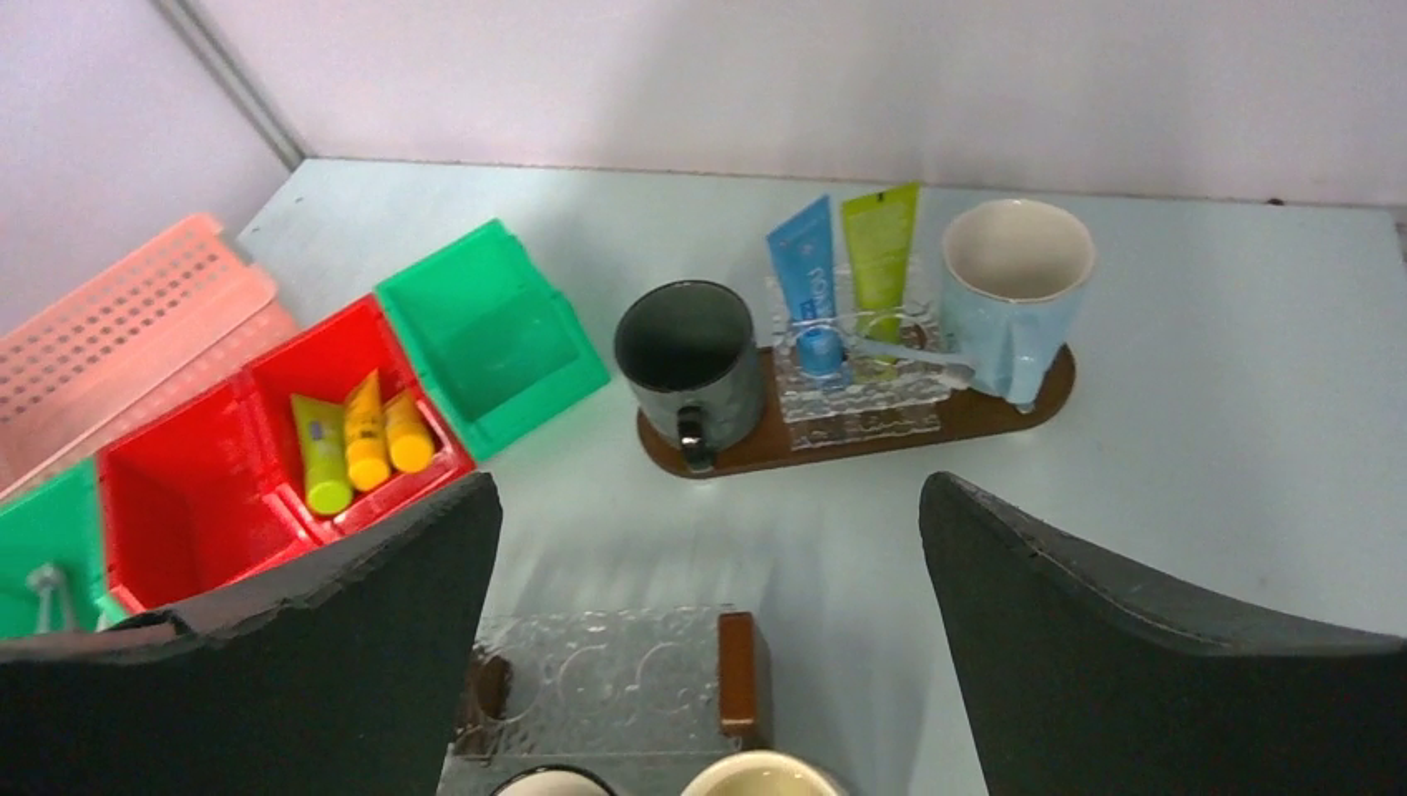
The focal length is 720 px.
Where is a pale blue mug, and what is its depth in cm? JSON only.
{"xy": [1017, 247], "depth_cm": 42.7}
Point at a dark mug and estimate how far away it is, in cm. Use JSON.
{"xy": [686, 344], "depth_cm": 50.9}
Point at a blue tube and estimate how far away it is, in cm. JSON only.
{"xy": [798, 241], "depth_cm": 40.2}
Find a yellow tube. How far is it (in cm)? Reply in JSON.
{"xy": [369, 471], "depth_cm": 51.2}
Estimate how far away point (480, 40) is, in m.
0.685
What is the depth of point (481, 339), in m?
0.641
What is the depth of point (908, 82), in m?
0.586
